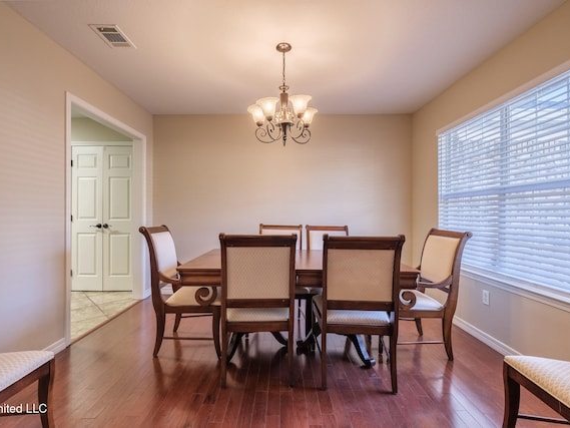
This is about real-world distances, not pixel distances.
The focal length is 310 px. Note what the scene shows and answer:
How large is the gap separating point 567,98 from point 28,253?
3.73 m

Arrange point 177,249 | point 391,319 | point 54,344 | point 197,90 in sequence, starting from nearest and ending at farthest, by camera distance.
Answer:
1. point 391,319
2. point 54,344
3. point 197,90
4. point 177,249

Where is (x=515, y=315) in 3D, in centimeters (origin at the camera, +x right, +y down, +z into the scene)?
(172, 75, 233)

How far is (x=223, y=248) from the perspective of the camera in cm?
181

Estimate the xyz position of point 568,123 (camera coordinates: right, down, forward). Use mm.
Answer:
(1787, -570, 1977)

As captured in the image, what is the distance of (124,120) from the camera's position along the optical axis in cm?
337

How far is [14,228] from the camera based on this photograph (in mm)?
2013

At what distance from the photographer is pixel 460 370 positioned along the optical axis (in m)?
2.15

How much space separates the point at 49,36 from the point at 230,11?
4.74 ft

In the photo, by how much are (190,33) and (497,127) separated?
255 cm

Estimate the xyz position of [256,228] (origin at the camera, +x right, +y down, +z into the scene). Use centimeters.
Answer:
(-38, 19, 411)

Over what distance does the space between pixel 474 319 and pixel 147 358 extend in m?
2.77

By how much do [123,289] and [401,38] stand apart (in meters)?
4.22

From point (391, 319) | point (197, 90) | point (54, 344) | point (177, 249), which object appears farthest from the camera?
point (177, 249)

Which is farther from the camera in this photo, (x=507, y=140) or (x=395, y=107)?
(x=395, y=107)

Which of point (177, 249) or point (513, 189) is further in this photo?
point (177, 249)

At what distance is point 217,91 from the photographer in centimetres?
331

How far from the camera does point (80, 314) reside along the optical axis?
127 inches

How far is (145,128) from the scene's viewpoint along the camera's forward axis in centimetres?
388

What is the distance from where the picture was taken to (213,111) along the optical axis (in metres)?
3.96

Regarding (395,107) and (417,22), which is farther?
(395,107)

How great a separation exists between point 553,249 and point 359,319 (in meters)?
1.40

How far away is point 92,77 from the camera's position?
283cm
